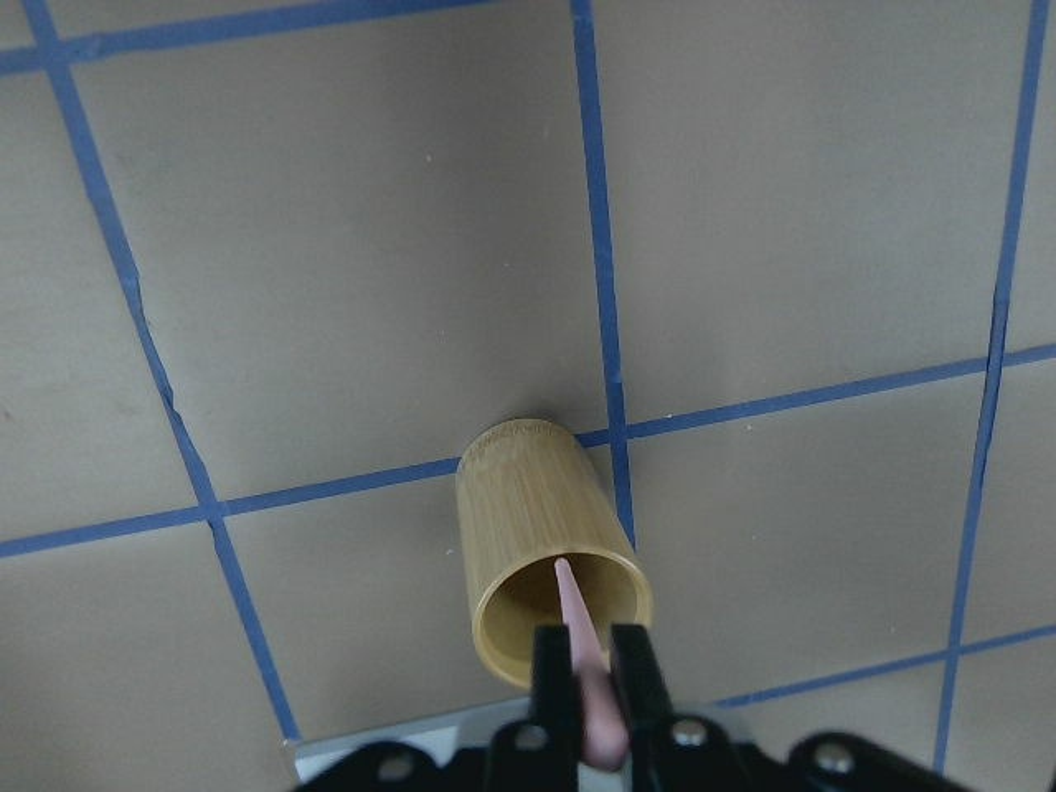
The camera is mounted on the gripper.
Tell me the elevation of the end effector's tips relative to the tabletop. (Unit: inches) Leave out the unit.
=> 10.8
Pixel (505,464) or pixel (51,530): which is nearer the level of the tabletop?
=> pixel (51,530)
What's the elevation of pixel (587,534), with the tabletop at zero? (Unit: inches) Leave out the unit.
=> 4.6
